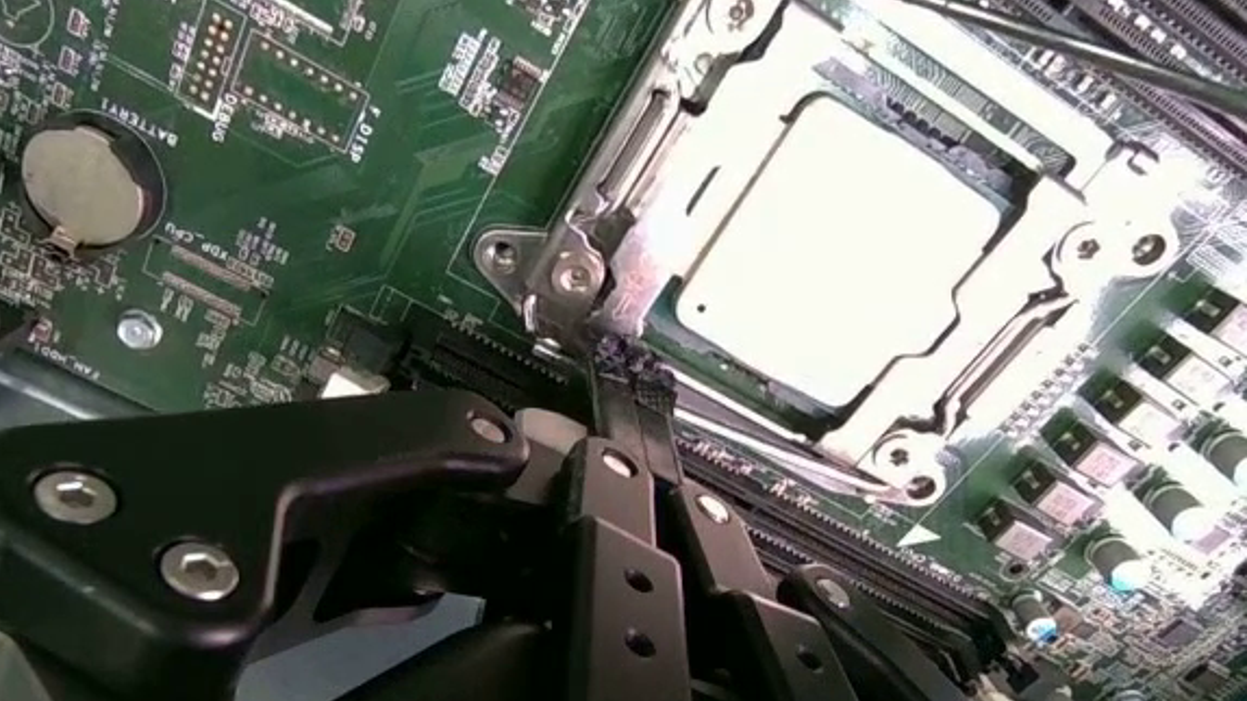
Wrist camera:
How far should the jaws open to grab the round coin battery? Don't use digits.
Two centimetres

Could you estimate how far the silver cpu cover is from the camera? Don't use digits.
Thirteen centimetres

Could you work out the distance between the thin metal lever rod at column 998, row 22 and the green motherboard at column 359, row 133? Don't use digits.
Ten centimetres

